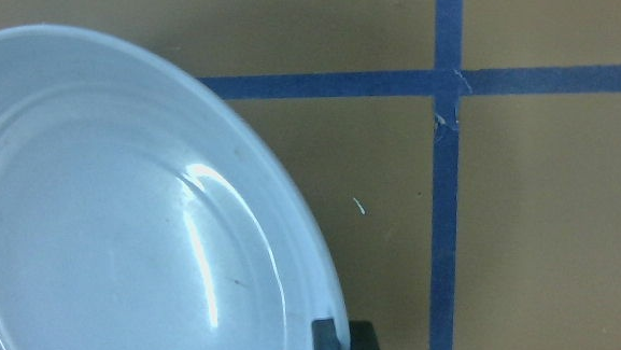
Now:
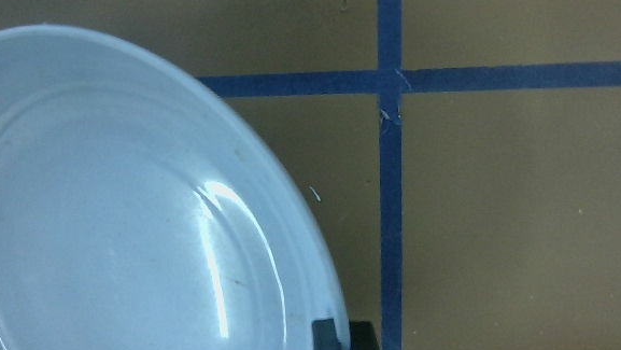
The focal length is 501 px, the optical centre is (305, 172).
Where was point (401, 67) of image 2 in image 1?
[461, 67]
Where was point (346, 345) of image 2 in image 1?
on the gripper
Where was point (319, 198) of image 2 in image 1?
[363, 211]
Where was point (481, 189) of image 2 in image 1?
[549, 205]
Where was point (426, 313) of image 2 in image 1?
[481, 344]
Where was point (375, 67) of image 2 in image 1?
[430, 66]
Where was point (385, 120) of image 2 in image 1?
[441, 125]
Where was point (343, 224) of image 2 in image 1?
[390, 240]
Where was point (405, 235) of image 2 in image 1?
[459, 255]
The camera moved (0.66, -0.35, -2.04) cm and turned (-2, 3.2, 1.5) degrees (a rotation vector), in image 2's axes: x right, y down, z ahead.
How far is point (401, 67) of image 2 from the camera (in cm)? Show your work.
In image 1: (461, 67)
Lens distortion: small
With the camera's turn undone = (461, 67) rotated by (2, -3.2, -1.5) degrees = (429, 47)
Parallax in x = 429 - 401 = 28 px
Pixels from centre = 429 - 305 = 124 px
Depth = (focal length · move right - pixels from centre · move ahead) / parallax = (501 · 0.66 - 124 · (-2.04)) / 28 = (330.66 - (-252.96)) / 28 = 583.62 / 28 = 20.8 cm
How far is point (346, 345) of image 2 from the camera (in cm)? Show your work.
In image 1: it moves with the camera, so can't triangulate
Depth by eye ≈ 14.3 cm
